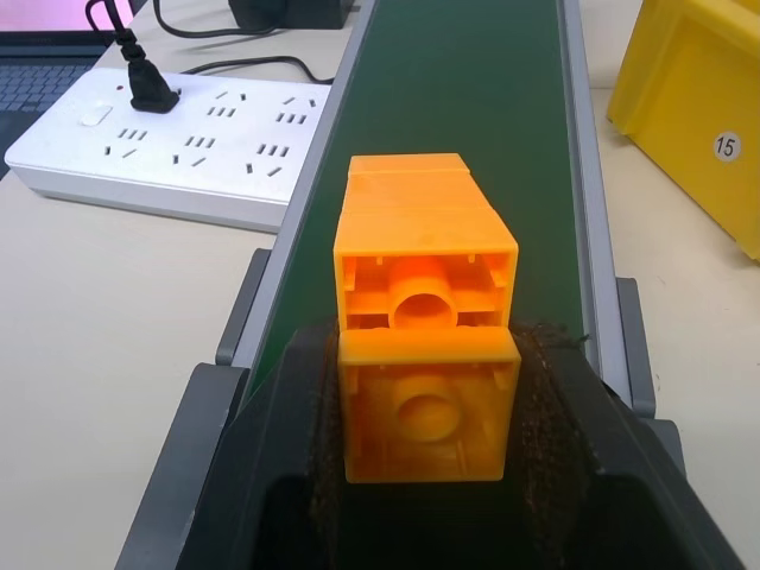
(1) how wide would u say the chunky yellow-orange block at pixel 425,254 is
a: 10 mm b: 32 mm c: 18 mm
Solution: b: 32 mm
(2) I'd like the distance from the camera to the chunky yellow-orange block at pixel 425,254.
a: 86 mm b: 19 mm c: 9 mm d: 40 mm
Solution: a: 86 mm
